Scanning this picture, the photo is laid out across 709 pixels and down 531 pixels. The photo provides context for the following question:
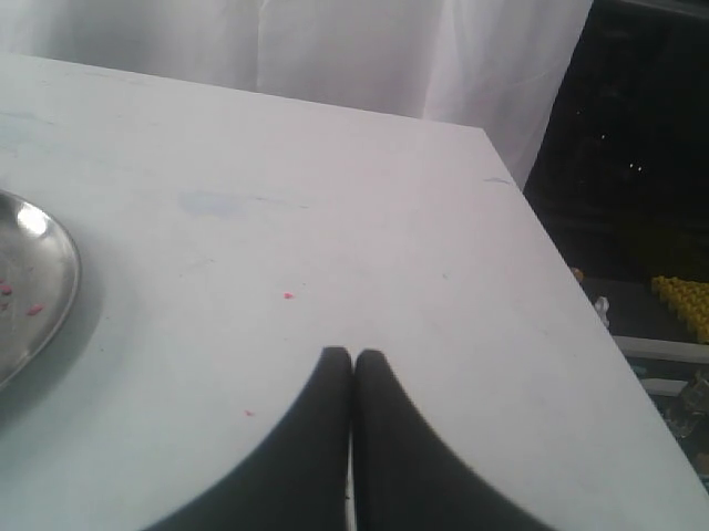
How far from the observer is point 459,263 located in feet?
1.378

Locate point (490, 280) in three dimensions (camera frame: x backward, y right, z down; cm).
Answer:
(-40.9, 10.2, 2.9)

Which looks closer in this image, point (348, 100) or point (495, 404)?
point (495, 404)

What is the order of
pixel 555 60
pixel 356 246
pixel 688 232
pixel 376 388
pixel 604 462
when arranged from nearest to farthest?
pixel 376 388
pixel 604 462
pixel 356 246
pixel 555 60
pixel 688 232

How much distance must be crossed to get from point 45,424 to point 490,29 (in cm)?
60.0

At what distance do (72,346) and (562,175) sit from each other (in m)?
1.359

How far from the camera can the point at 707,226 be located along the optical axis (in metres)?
1.529

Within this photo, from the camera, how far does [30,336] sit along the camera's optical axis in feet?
1.018

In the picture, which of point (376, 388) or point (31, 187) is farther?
point (31, 187)

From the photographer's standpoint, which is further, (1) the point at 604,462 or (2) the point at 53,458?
(1) the point at 604,462

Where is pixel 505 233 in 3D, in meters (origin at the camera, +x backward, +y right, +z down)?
(-0.461, 0.129, -0.007)

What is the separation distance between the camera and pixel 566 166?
1.429 metres

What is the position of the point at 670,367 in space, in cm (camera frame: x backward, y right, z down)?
(-48.4, 27.9, 11.1)

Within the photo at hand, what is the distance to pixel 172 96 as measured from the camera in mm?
594

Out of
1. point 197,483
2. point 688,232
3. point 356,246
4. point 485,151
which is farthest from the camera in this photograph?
point 688,232

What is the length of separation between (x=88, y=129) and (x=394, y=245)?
0.311m

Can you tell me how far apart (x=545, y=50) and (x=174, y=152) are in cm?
46.5

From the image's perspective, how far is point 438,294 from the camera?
1.271 ft

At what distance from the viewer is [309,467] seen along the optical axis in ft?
0.224

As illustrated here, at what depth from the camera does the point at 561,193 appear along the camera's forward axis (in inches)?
58.29

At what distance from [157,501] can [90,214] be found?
23.9 centimetres

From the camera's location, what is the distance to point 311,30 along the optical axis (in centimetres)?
67.3

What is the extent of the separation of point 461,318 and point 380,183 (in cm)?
17.6
